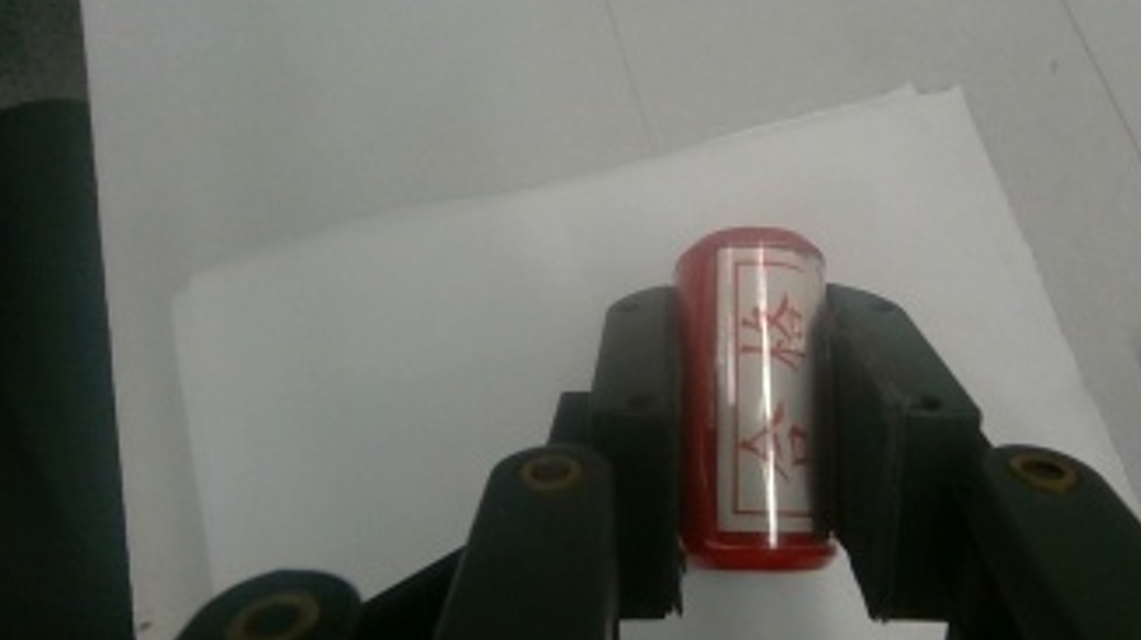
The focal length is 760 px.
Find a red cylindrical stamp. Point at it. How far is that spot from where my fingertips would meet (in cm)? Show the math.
Where the fingertips would meet: pixel (740, 369), depth ≈ 11.2 cm
Red cylindrical stamp: pixel (750, 285), depth ≈ 9.7 cm
Forward = object depth - fingertip depth = 9.7 - 11.2 = -1.5 cm
Right of the fingertips ≈ 0.0 cm
Down from the fingertips ≈ -1.2 cm
Distance = sqrt(forward^2 + right^2 + down^2) = sqrt((-1.5)^2 + 0.0^2 + (-1.2)^2) = 1.9 cm
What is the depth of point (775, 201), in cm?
14.4
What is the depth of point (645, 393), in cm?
8.0
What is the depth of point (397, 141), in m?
0.150
